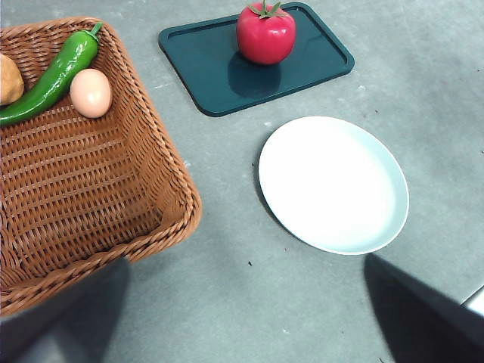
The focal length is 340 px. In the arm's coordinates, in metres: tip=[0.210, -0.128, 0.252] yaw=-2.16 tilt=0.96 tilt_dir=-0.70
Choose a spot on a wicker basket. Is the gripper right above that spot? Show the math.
Wicker basket: pixel (98, 190)
Going straight down, the gripper lands at: (213, 355)
Error right in the image ≈ -0.129 m
Error up in the image ≈ 0.151 m
Image right, in the arm's axes = (cos(yaw), sin(yaw)) = (cos(-2.16), sin(-2.16)) = (-0.556, -0.831)
Image up, in the arm's axes = (-sin(yaw), cos(yaw)) = (0.831, -0.556)
Move = error right × image right + error up × image up = -0.129 × (-0.556, -0.831) + 0.151 × (0.831, -0.556) = (0.197, 0.023) m
Target = tip + move = (0.210, -0.128) + (0.197, 0.023) = (0.407, -0.105) m
Distance to move = √(0.197² + 0.023²) = 0.198 m
Lined up (within 0.02 m)? 0.198 ≥ 0.02, so no
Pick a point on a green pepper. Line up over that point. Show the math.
Green pepper: pixel (76, 54)
Going straight down, the gripper lands at: (213, 355)
Error right in the image ≈ -0.167 m
Error up in the image ≈ 0.284 m
Image right, in the arm's axes = (cos(yaw), sin(yaw)) = (cos(-2.16), sin(-2.16)) = (-0.556, -0.831)
Image up, in the arm's axes = (-sin(yaw), cos(yaw)) = (0.831, -0.556)
Move = error right × image right + error up × image up = -0.167 × (-0.556, -0.831) + 0.284 × (0.831, -0.556) = (0.329, -0.019) m
Target = tip + move = (0.210, -0.128) + (0.329, -0.019) = (0.539, -0.147) m
Distance to move = √(0.329² + (-0.019)²) = 0.330 m
Lined up already (within 0.02 m)? 0.330 ≥ 0.02, so no
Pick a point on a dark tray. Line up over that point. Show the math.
Dark tray: pixel (225, 83)
Going straight down, the gripper lands at: (213, 355)
Error right in the image ≈ -0.001 m
Error up in the image ≈ 0.333 m
Image right, in the arm's axes = (cos(yaw), sin(yaw)) = (cos(-2.16), sin(-2.16)) = (-0.556, -0.831)
Image up, in the arm's axes = (-sin(yaw), cos(yaw)) = (0.831, -0.556)
Move = error right × image right + error up × image up = -0.001 × (-0.556, -0.831) + 0.333 × (0.831, -0.556) = (0.277, -0.184) m
Target = tip + move = (0.210, -0.128) + (0.277, -0.184) = (0.487, -0.312) m
Distance to move = √(0.277² + (-0.184)²) = 0.333 m
Lined up already (within 0.02 m)? 0.333 ≥ 0.02, so no
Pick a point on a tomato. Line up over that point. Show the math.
Tomato: pixel (266, 32)
Going straight down, the gripper lands at: (213, 355)
Error right in the image ≈ 0.047 m
Error up in the image ≈ 0.372 m
Image right, in the arm's axes = (cos(yaw), sin(yaw)) = (cos(-2.16), sin(-2.16)) = (-0.556, -0.831)
Image up, in the arm's axes = (-sin(yaw), cos(yaw)) = (0.831, -0.556)
Move = error right × image right + error up × image up = 0.047 × (-0.556, -0.831) + 0.372 × (0.831, -0.556) = (0.283, -0.246) m
Target = tip + move = (0.210, -0.128) + (0.283, -0.246) = (0.493, -0.374) m
Distance to move = √(0.283² + (-0.246)²) = 0.375 m
Lined up already (within 0.02 m)? 0.375 ≥ 0.02, so no
